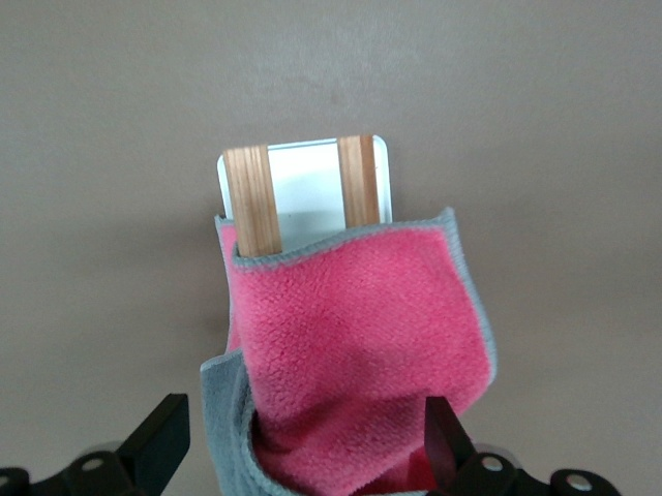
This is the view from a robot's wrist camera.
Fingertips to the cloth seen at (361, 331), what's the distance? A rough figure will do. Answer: Something like 4 centimetres.
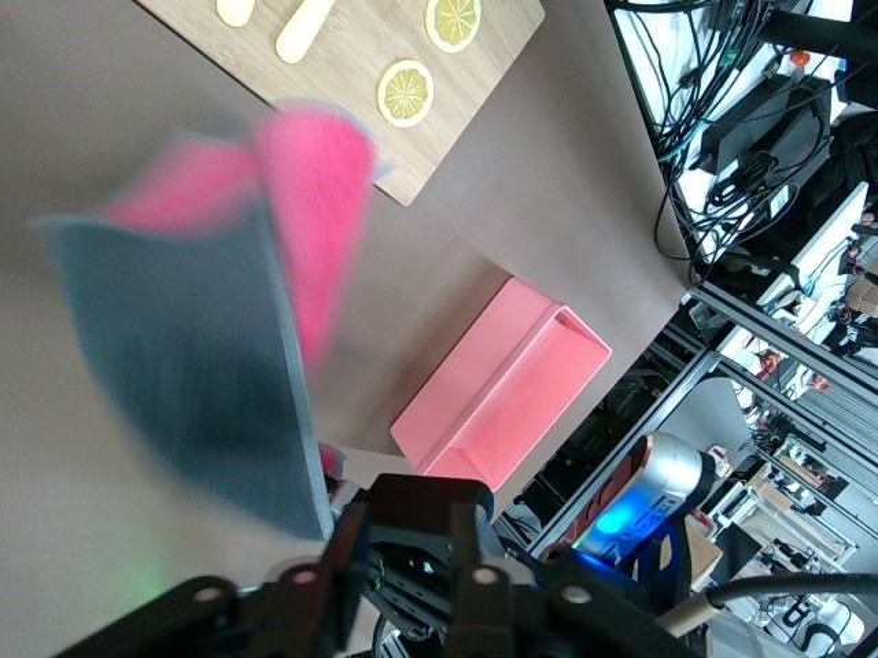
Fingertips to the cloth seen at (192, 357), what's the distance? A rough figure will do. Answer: Something like 14 centimetres.
